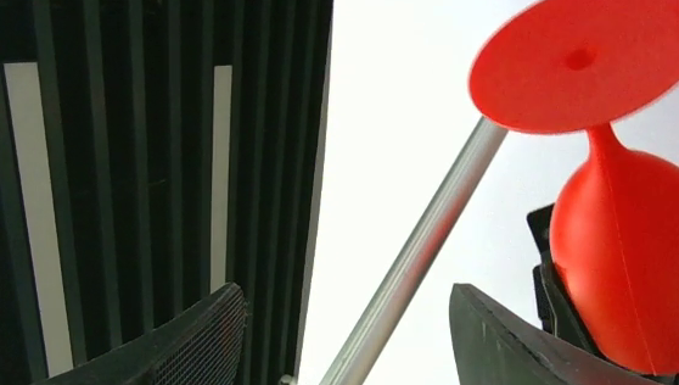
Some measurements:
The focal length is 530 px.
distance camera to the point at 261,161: 2.365 m
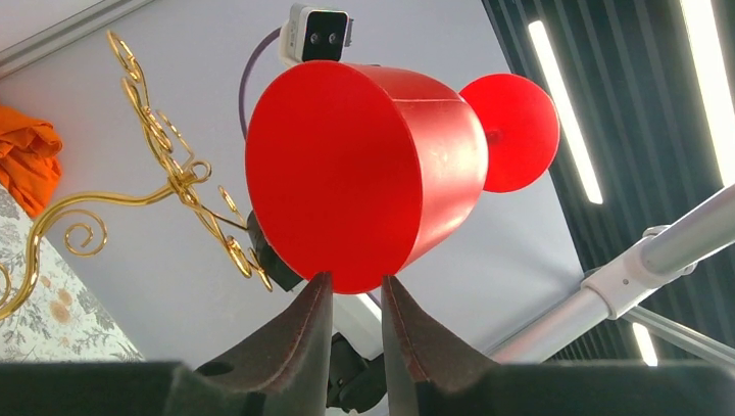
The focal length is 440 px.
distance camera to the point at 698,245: 0.193 m
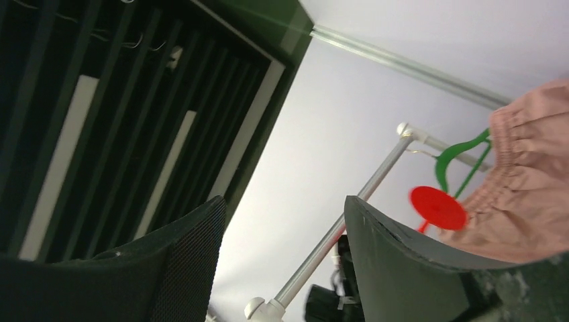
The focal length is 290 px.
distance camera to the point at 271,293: 0.955 m
